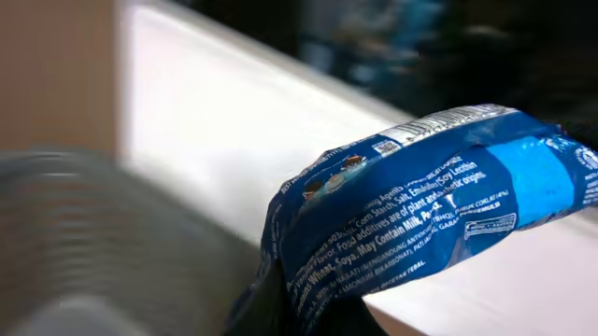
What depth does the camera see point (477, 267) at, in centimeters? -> 48.8 centimeters.
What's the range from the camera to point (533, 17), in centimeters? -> 53.7 centimeters.
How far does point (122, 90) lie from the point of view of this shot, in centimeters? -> 56.7 centimeters.
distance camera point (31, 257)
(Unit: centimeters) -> 35.2 centimeters.
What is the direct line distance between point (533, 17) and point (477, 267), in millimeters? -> 453 millimeters.
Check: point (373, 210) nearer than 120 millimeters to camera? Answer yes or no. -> Yes.
